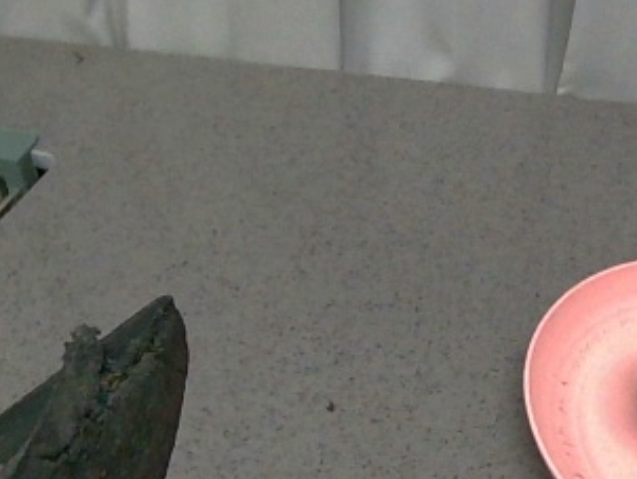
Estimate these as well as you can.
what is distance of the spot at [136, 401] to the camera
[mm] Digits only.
90
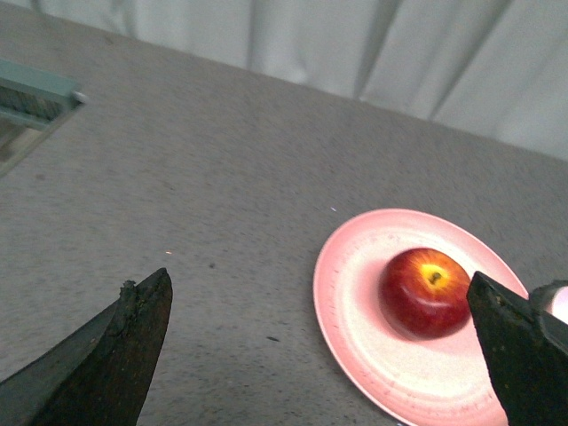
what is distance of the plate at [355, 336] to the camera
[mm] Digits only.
327
